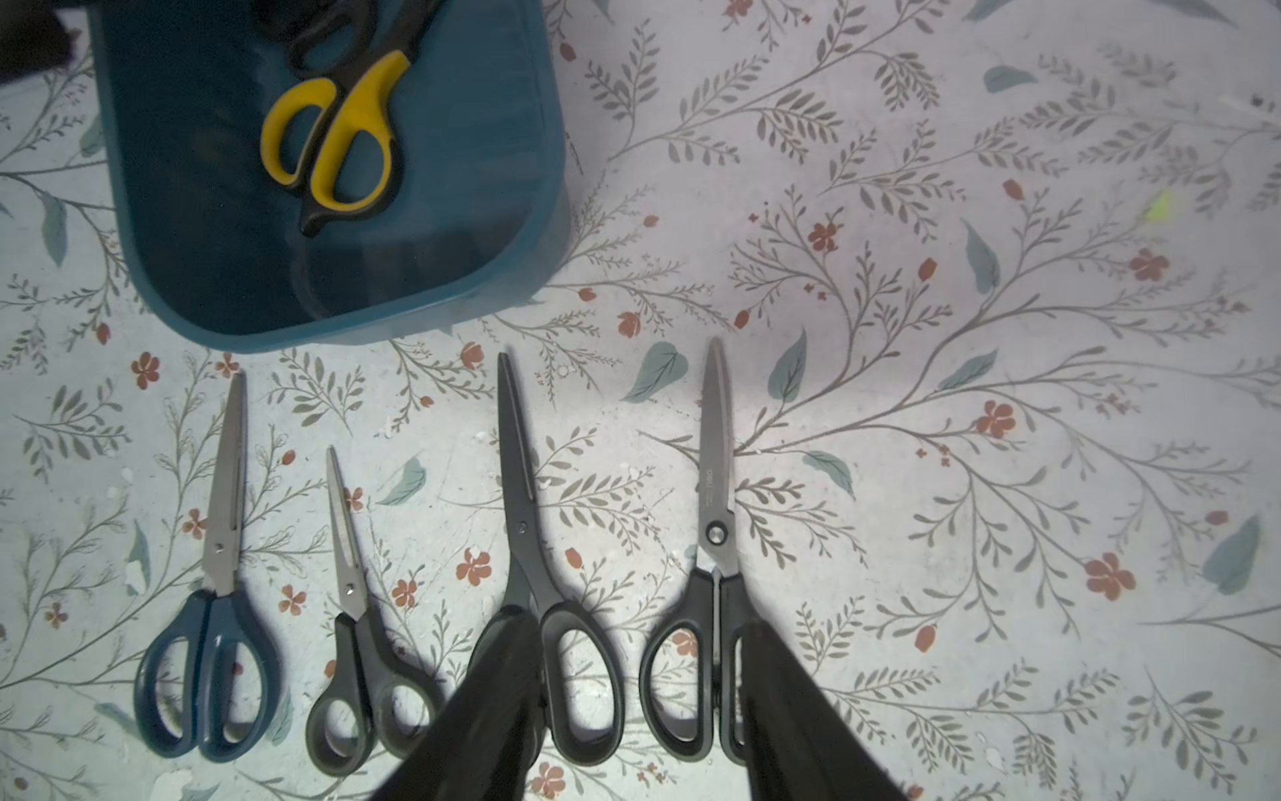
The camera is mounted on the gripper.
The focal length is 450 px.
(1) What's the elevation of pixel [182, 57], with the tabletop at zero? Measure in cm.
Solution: 3.2 centimeters
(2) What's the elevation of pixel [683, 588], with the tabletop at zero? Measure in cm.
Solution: 0.0 centimeters
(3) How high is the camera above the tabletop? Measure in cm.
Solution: 21.1 centimeters
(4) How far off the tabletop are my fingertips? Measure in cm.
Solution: 11.4 centimeters
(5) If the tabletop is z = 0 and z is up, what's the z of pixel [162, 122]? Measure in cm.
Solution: 4.5 centimeters
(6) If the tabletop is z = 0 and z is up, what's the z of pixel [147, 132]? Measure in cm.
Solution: 5.1 centimeters
